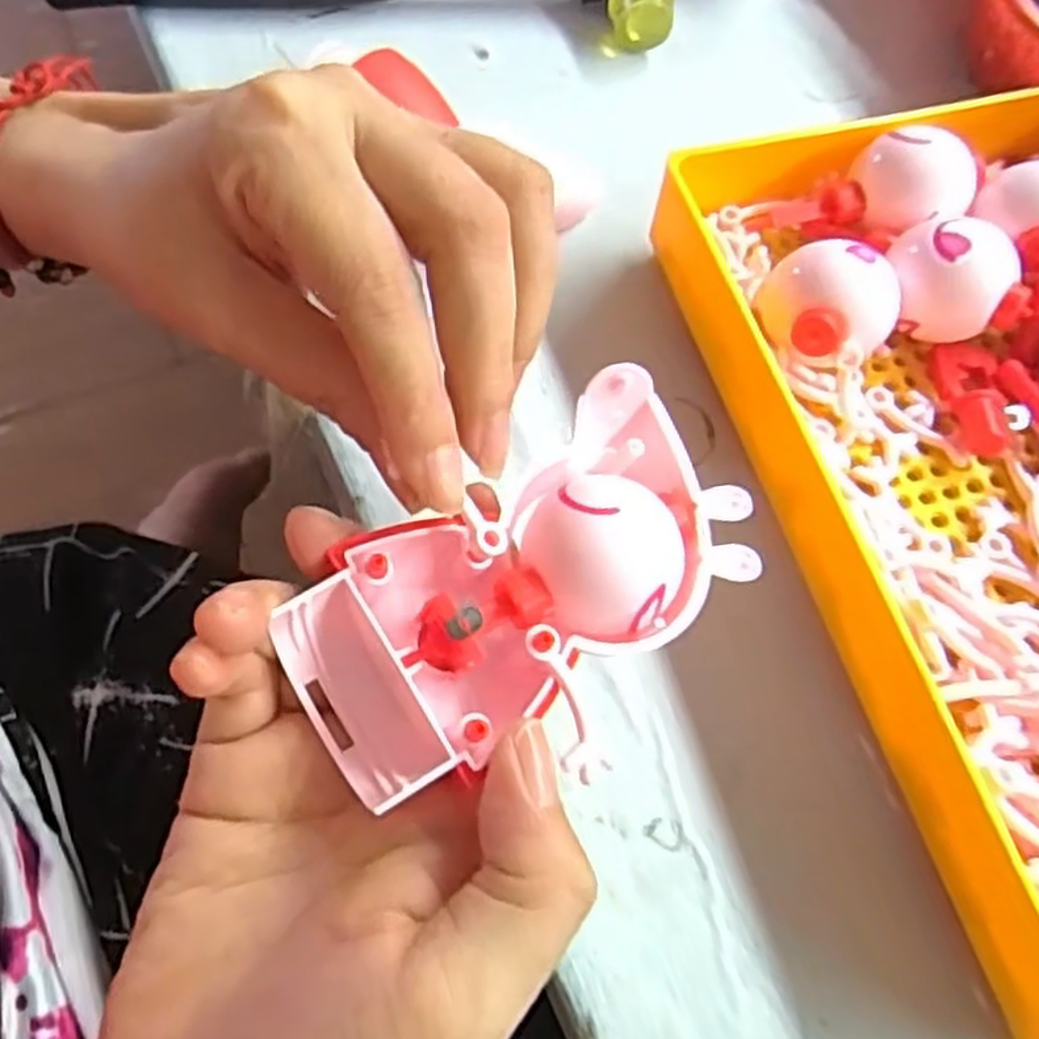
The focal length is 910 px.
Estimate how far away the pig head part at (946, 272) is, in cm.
25.4
